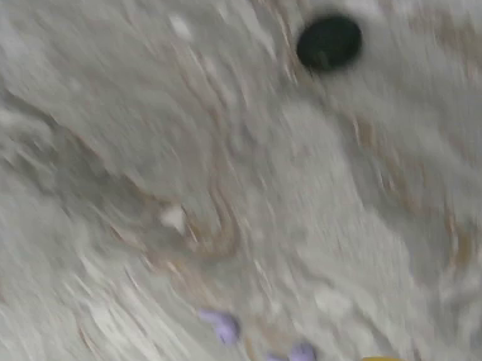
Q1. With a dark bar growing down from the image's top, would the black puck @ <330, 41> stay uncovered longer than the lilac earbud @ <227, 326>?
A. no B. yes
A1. A.

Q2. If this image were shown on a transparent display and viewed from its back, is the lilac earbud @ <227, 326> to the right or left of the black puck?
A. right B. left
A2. A.

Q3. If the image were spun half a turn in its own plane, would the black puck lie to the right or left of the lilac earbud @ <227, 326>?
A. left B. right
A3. A.

